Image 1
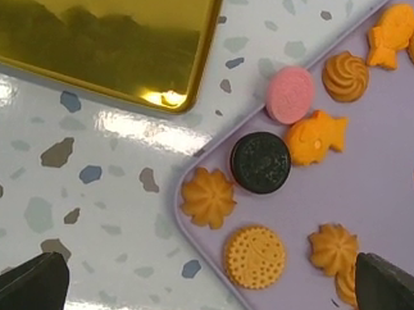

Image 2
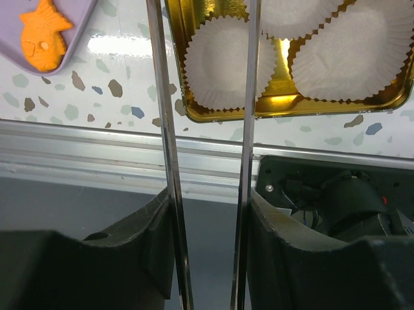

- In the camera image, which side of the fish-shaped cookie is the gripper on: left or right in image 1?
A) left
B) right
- A
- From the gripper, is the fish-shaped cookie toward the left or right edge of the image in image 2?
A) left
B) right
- A
